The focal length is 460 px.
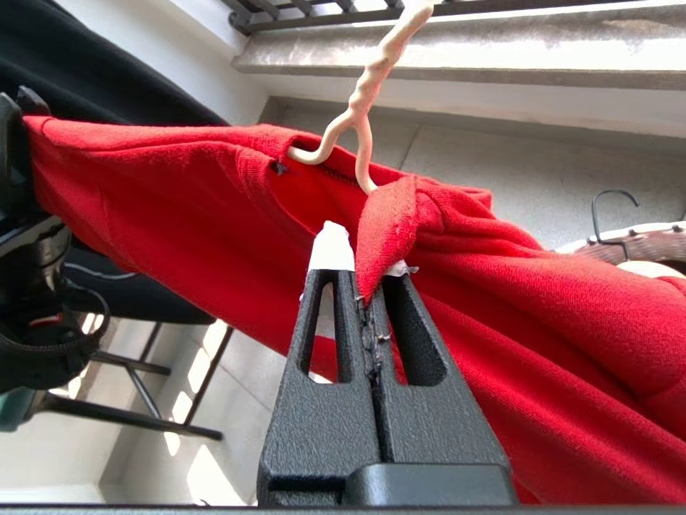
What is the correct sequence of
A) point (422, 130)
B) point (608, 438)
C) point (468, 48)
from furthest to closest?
point (422, 130)
point (468, 48)
point (608, 438)

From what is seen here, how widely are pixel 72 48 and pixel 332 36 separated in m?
0.66

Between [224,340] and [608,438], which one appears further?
[224,340]

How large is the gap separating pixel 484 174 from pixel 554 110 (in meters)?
0.22

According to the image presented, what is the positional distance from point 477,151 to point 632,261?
58.0cm

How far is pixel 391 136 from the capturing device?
122.0cm

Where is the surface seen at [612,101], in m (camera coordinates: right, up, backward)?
(0.407, 0.235, -0.723)

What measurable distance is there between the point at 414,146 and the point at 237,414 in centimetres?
89.0

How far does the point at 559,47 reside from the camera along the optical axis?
70.0cm

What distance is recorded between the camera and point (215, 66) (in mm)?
1321

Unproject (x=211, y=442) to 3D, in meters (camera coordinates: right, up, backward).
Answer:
(-0.396, -0.558, -1.366)

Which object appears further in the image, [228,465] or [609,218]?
[228,465]

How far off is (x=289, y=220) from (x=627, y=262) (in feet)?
1.65

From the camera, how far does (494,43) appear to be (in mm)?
774

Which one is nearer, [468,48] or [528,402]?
[528,402]

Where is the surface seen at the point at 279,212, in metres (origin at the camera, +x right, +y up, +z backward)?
(-0.023, 0.016, -0.165)

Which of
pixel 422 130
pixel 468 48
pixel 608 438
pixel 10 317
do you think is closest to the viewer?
pixel 608 438

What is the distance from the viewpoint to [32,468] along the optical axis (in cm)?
142.0

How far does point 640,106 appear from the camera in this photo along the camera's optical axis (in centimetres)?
70.5

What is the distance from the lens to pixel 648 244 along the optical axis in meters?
0.52

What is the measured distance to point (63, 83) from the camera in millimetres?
518

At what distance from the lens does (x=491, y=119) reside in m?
0.98

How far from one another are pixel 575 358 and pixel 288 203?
108 mm
